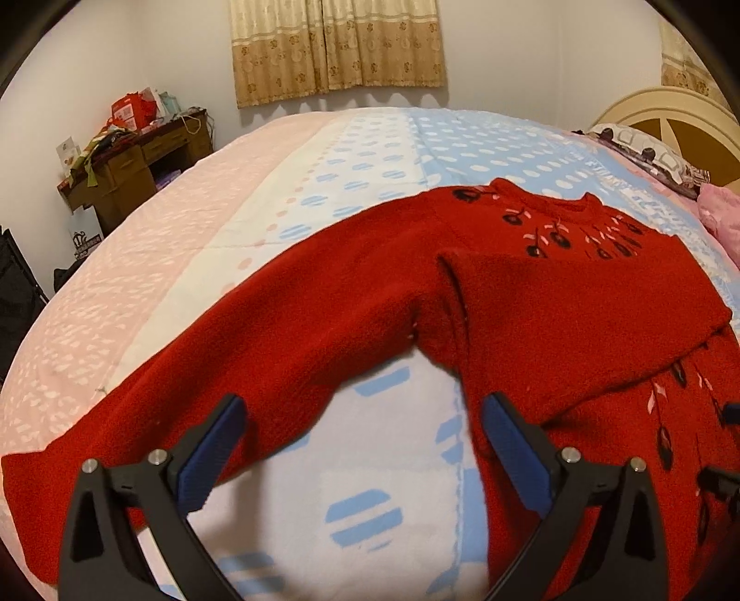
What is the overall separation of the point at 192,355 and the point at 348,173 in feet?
1.011

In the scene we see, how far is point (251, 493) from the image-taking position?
10.1 cm

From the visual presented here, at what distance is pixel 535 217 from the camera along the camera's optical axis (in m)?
0.235

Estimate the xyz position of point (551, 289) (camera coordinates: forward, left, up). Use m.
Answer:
(0.147, -0.118, 0.016)

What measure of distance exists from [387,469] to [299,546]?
5.3cm

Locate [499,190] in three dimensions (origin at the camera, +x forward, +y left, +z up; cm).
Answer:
(27.2, -15.7, 14.3)

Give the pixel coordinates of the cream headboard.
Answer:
[666,107]

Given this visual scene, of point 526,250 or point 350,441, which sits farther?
point 526,250

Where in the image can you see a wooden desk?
(134, 171)

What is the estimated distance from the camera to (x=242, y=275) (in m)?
0.203

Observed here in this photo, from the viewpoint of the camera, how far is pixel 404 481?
105 mm

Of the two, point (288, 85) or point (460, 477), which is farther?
point (288, 85)

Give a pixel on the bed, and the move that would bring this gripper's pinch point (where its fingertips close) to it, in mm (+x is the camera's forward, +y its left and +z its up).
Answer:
(379, 467), offset (-20, -8, -32)

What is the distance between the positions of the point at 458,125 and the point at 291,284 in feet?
2.304

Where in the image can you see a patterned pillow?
(648, 148)

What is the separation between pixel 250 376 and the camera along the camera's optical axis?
13.4 cm

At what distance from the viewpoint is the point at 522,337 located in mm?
129

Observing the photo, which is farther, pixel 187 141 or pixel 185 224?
pixel 187 141

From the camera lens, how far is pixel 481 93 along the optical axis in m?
1.394

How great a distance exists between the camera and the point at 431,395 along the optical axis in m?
0.131

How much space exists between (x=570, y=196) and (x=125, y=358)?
529mm
